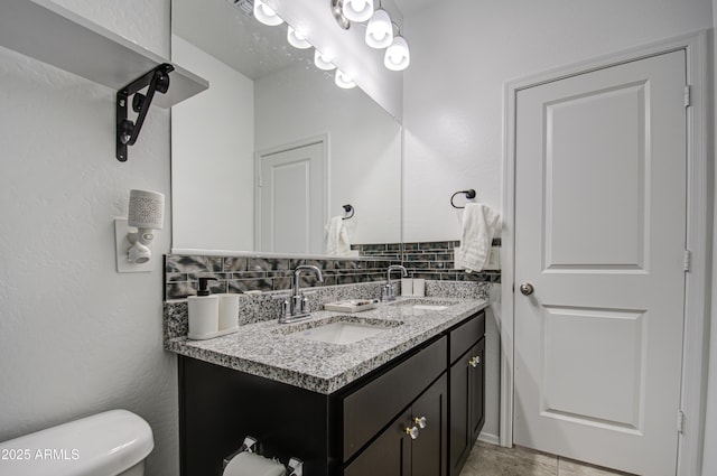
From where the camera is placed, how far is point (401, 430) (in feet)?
3.14

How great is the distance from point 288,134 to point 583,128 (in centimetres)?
149

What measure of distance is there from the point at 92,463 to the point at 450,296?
69.7 inches

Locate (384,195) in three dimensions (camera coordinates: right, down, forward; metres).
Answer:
(0.17, -0.27, 2.11)

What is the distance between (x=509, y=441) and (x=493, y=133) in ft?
5.69

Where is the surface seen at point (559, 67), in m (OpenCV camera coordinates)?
(1.07, -0.91, 1.79)

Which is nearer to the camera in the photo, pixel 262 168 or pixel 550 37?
pixel 262 168

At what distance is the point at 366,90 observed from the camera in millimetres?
1926

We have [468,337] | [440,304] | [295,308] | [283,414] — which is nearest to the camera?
[283,414]

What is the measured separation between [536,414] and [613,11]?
2113mm

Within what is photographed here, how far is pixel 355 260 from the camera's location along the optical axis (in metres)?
1.85

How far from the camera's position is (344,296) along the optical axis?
5.55ft

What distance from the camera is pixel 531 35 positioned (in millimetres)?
1873

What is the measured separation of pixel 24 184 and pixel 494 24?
2.28 m

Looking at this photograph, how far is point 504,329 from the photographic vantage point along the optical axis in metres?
1.89

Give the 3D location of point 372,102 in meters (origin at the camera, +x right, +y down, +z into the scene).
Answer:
(0.08, -0.81, 1.99)

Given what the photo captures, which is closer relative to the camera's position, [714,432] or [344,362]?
[344,362]

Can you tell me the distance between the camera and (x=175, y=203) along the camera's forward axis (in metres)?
1.02

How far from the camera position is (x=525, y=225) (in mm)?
1844

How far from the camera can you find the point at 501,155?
1923mm

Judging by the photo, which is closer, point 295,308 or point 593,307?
point 295,308

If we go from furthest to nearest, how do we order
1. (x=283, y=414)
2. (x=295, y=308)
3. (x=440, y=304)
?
(x=440, y=304) → (x=295, y=308) → (x=283, y=414)

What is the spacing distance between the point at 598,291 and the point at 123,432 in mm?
1949
